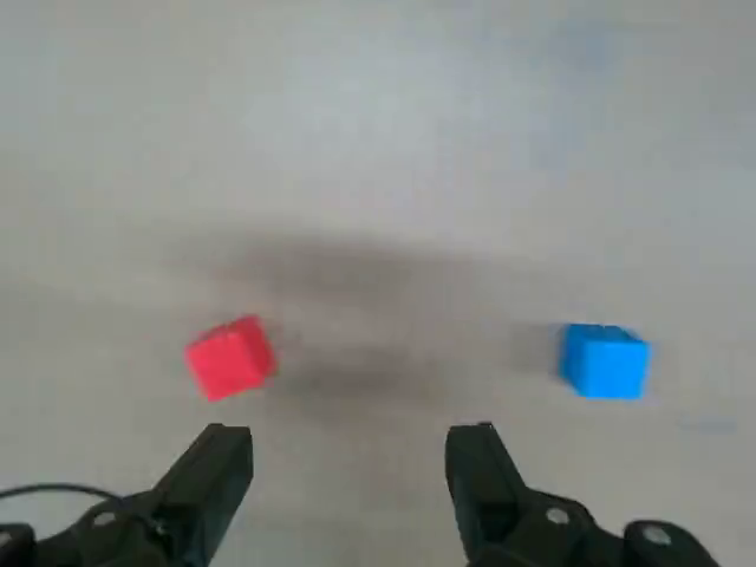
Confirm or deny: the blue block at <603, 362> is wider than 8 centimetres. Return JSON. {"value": false}
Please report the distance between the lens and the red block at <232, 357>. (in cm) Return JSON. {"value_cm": 25.5}
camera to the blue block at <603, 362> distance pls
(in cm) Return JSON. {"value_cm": 25.9}
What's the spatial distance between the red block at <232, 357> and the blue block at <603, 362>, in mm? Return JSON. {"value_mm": 210}
